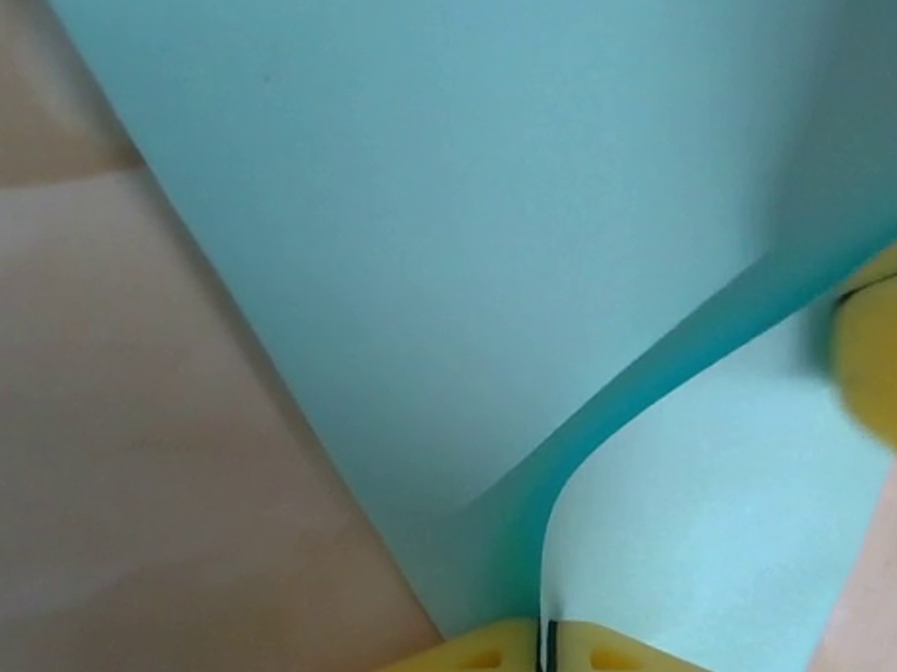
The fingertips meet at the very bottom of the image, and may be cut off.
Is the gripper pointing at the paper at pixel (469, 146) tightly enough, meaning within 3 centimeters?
no

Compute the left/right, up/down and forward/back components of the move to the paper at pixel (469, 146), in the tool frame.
left 0.8 centimeters; up 6.0 centimeters; forward 0.9 centimeters

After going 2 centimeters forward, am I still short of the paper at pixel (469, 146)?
no

